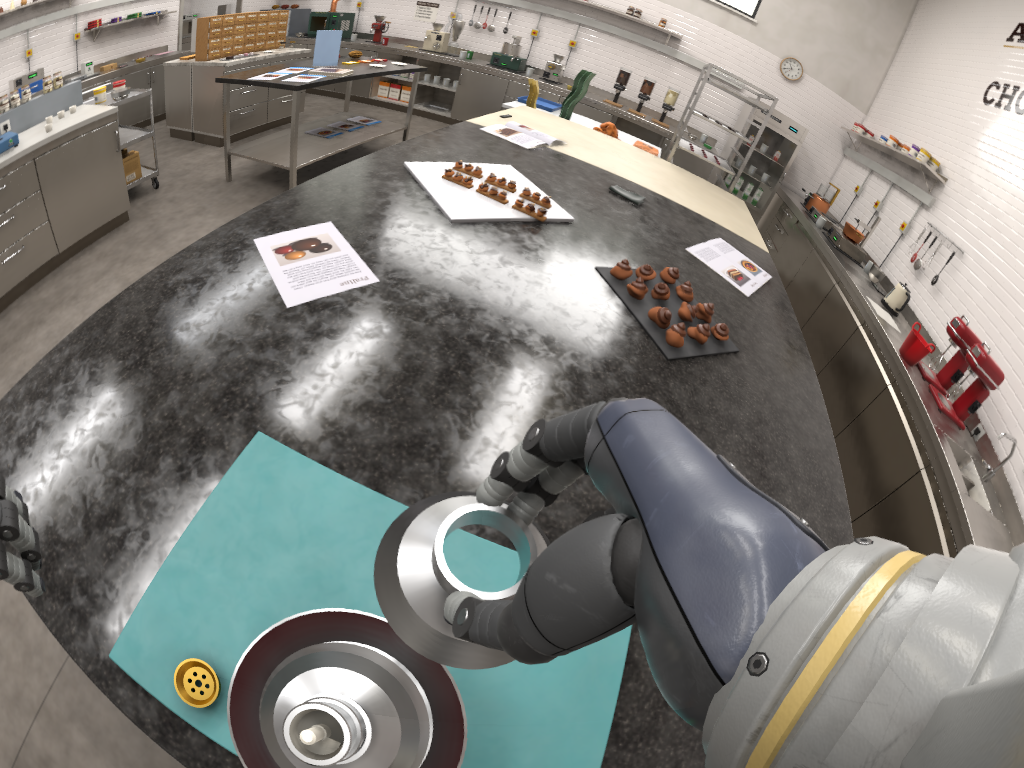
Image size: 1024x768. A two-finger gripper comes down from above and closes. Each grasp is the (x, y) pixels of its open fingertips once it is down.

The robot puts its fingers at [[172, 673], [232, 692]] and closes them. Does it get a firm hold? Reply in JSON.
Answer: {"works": true}

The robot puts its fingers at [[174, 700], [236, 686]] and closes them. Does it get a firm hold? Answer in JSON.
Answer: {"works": true}

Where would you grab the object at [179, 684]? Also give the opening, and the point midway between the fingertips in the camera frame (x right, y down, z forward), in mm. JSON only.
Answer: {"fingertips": [[201, 715], [202, 652]], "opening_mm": 78, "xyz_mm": [-348, 337, 314]}

